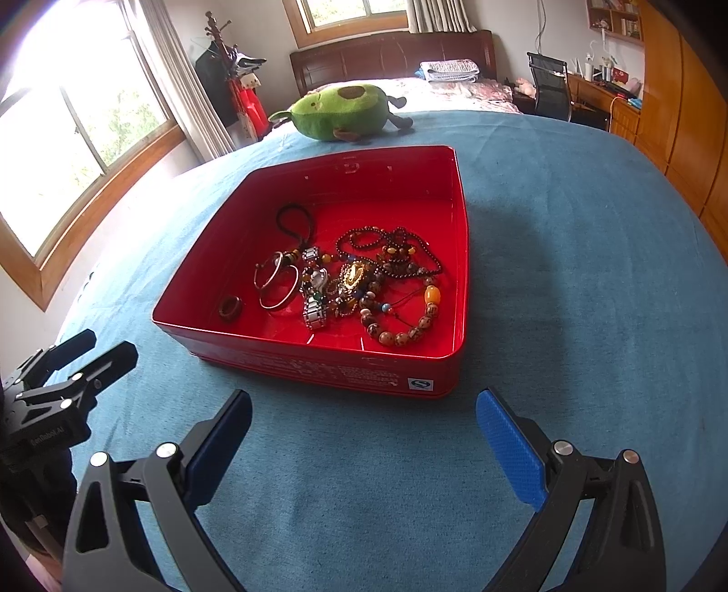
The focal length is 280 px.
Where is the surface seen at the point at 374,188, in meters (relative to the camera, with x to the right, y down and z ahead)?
(0.013, -0.141, 0.302)

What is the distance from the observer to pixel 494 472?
14.3 centimetres

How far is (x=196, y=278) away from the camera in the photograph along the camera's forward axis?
24.5cm

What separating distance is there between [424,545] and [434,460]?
0.199 feet

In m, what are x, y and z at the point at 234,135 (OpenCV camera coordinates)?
(-1.058, -1.430, 1.775)

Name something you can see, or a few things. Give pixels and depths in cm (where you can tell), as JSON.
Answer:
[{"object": "wooden ring", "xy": [229, 308]}, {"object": "silver bangles", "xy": [275, 283]}, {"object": "bead bracelet", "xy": [405, 319]}, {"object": "blue cloth", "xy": [569, 273], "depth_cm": 20.6}, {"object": "red tin", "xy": [319, 364], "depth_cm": 16.4}, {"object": "dark bead necklace", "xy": [387, 246]}]

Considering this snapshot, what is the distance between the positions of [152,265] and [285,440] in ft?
1.325

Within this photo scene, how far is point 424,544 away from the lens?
127 mm

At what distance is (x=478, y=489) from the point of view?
0.458 ft

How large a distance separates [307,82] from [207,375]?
2802 millimetres

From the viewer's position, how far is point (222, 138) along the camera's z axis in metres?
1.603

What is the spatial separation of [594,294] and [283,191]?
0.369 meters

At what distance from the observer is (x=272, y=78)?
1852 mm

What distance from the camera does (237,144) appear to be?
6.001 feet

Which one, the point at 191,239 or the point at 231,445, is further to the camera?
the point at 191,239

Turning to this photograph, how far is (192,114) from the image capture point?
4.175 ft

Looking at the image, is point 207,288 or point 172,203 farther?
point 172,203
